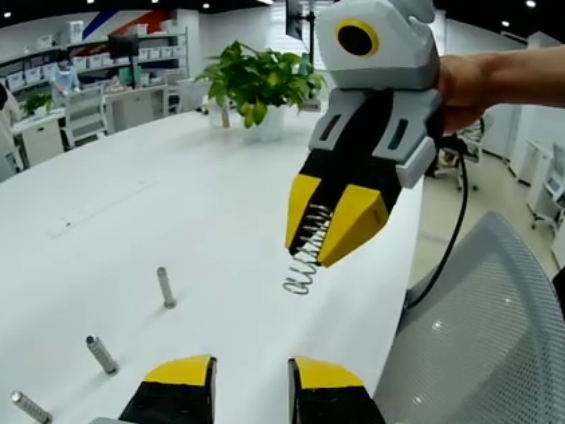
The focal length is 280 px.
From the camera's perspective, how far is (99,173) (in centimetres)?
67.2

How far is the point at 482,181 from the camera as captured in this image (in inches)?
126.14

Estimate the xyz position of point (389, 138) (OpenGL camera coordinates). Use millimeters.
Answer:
(64, 44, -156)

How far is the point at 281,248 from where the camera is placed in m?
0.43

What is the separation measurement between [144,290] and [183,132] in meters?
0.84

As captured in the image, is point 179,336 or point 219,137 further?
point 219,137

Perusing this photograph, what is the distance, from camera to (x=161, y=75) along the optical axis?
5.48 m

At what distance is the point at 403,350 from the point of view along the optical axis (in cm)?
28.6

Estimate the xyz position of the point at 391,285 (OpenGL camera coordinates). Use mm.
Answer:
(155, -101, -371)

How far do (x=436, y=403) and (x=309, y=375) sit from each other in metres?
0.22

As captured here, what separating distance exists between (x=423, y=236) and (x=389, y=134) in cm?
212.1

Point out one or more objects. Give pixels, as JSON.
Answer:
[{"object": "mesh chair", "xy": [506, 338]}]

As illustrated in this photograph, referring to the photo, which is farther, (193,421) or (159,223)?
(159,223)

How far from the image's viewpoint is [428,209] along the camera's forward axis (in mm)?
2396

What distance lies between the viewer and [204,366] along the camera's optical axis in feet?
0.29

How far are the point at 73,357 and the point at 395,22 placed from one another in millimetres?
416

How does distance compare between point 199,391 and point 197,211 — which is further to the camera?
point 197,211

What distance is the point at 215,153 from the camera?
0.81 metres
